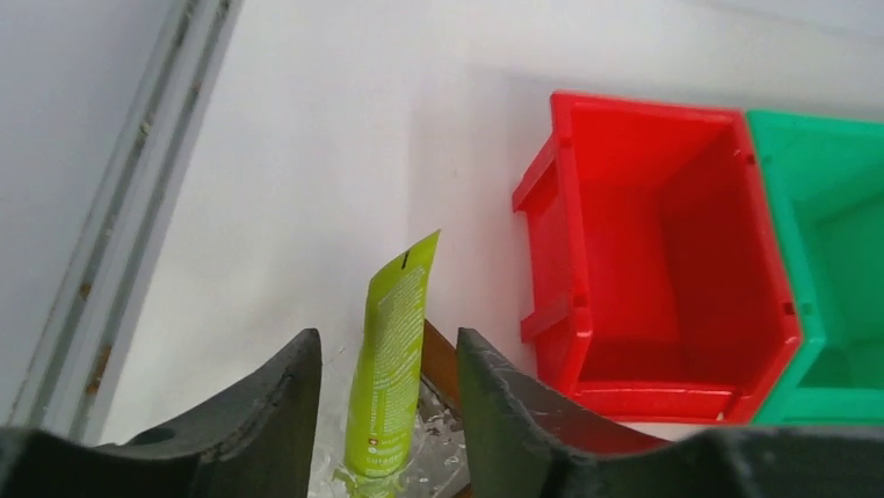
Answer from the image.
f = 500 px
(1) What's the green tube near [386, 374]'s width?
Solution: 2.3 centimetres
(2) What distance separates the green tube near [386, 374] from the camera?
Solution: 18.5 centimetres
